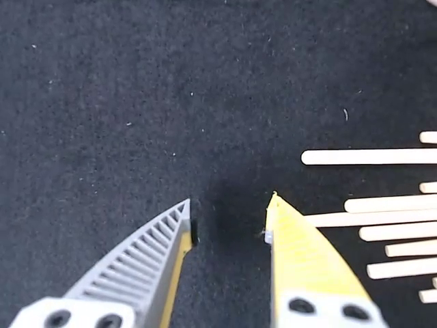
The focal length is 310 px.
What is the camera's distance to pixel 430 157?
0.120 meters

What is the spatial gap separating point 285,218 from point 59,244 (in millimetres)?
100

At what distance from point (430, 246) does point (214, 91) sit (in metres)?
0.105

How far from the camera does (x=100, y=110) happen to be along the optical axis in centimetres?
13.9

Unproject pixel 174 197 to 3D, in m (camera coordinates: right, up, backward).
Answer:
(-0.016, -0.016, -0.134)

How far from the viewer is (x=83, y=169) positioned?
5.46 inches

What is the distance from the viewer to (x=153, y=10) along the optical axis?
13.7cm

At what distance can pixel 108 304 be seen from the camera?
72 mm

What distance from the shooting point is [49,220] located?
140 mm

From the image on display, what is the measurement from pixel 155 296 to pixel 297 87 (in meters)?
0.097

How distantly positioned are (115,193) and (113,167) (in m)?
0.012

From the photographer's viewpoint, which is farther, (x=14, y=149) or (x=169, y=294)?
(x=14, y=149)

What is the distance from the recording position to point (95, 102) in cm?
13.9

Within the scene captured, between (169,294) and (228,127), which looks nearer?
(169,294)

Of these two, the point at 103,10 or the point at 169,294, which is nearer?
the point at 169,294

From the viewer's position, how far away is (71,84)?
140 mm

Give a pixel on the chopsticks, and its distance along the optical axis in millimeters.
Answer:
[369, 157], 122 millimeters

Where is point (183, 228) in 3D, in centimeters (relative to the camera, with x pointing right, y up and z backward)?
(-1.0, -2.4, -11.0)
